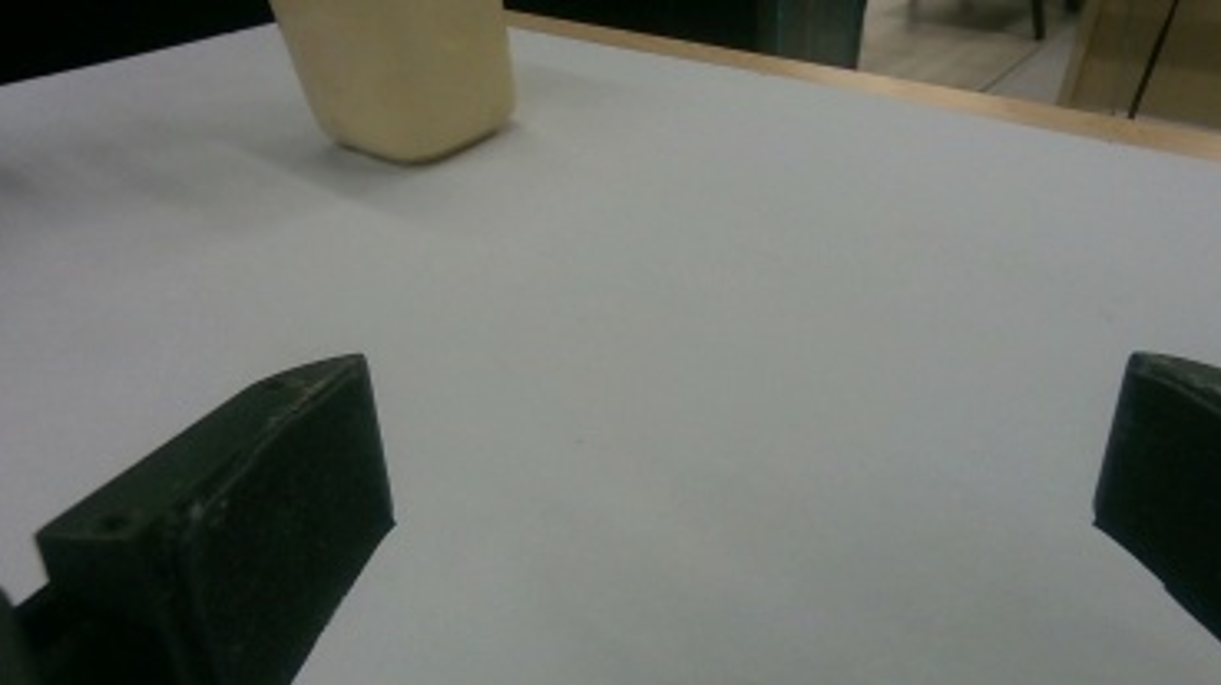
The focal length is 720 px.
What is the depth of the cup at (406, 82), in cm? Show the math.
True span ~ 10.0 cm
Opposite edges: (299, 82), (511, 82)
Apparent span = 511 - 299 = 212 px
Distance = focal length * true span / apparent span = 720 * 10.0 / 212 = 34.0 cm
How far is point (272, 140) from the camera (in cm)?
38.4
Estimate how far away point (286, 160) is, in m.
0.363
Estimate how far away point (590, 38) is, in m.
0.561
